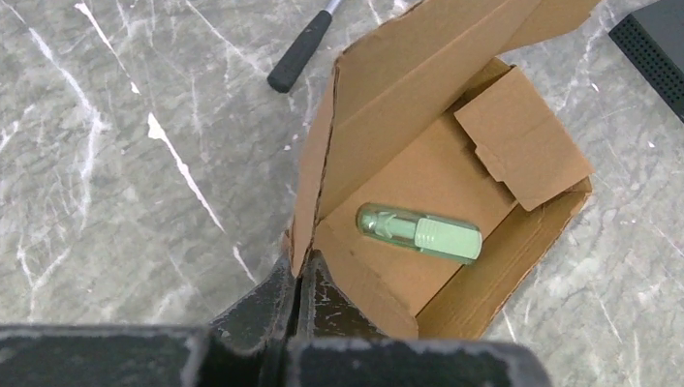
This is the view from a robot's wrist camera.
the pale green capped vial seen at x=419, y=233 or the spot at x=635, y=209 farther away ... spot at x=635, y=209
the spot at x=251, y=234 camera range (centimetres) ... 27.2
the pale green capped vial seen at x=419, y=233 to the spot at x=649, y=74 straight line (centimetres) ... 29.3
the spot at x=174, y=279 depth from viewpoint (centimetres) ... 25.2
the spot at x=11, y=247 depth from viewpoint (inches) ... 9.5
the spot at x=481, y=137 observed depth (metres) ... 0.280
